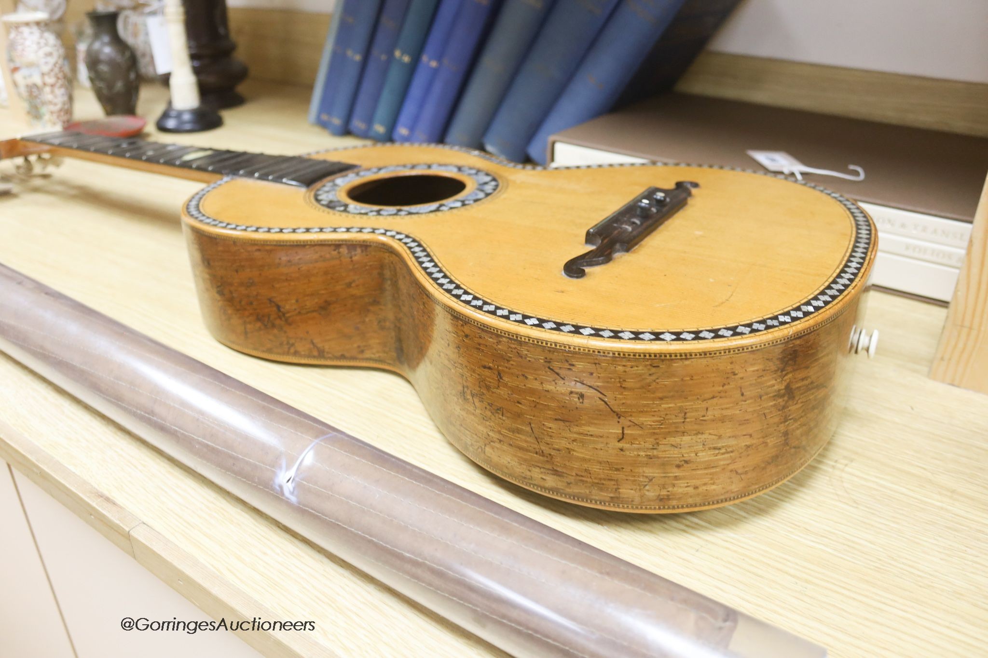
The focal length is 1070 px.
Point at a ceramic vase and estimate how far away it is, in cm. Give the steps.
Pixel: (112, 66)
Edges: (100, 12), (121, 114)
Apparent span = √((121 - 100)² + (114 - 12)²) = 104 px
True span ≈ 14.9 cm
Depth = focal length · true span / apparent span = 1070 · 14.9 / 104 = 153.3 cm
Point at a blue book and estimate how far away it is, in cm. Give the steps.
Pixel: (323, 67)
Edges: (310, 122), (337, 11)
Apparent span = √((337 - 310)² + (122 - 11)²) = 114 px
True span ≈ 16.1 cm
Depth = focal length · true span / apparent span = 1070 · 16.1 / 114 = 151.1 cm
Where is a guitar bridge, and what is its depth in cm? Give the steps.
Pixel: (629, 226)
Edges: (563, 273), (692, 181)
Apparent span = √((692 - 563)² + (273 - 181)²) = 158 px
True span ≈ 12.6 cm
Depth = focal length · true span / apparent span = 1070 · 12.6 / 158 = 85.3 cm
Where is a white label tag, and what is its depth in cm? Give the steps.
Pixel: (776, 161)
Edges: (746, 152), (804, 167)
Apparent span = √((804 - 746)² + (167 - 152)²) = 60 px
True span ≈ 6.1 cm
Depth = focal length · true span / apparent span = 1070 · 6.1 / 60 = 108.8 cm
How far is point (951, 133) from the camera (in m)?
1.169
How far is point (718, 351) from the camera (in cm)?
69.2
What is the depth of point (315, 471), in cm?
71.6
